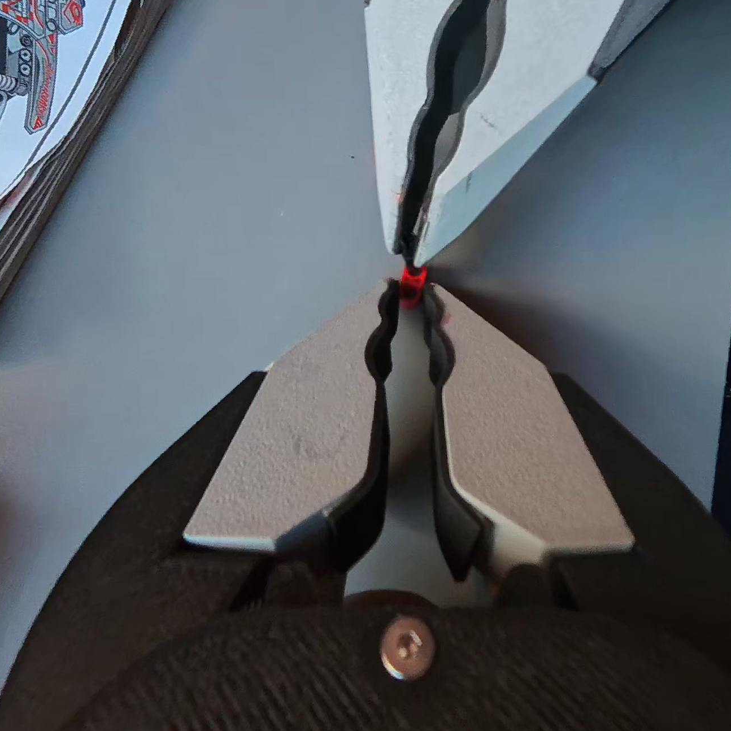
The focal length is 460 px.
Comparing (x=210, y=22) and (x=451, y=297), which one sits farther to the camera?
(x=210, y=22)

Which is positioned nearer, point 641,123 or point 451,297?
point 451,297

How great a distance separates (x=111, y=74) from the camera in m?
0.157

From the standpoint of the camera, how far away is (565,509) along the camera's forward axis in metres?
0.068

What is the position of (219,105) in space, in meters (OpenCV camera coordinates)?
(-0.052, -0.095, 0.163)

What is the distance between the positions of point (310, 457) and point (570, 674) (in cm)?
4.7

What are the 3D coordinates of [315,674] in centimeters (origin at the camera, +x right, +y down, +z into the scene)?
(-0.5, 3.2, 5.1)

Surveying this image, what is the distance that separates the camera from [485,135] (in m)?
0.104

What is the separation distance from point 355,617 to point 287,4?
207 millimetres

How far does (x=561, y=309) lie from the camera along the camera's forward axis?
152mm

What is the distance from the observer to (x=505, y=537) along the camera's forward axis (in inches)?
2.61

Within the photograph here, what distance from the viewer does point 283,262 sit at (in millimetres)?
155

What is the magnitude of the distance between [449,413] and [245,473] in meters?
0.037

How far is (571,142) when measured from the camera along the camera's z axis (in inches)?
6.39

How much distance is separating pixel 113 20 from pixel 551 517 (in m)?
0.198

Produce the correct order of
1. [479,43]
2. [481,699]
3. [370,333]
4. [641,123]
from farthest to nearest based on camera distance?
[641,123]
[479,43]
[370,333]
[481,699]

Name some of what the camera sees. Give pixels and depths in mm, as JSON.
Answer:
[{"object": "open instruction booklet", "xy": [17, 22], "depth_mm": 155}, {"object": "grey table", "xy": [222, 227], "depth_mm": 156}]

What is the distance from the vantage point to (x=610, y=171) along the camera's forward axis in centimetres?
16.1
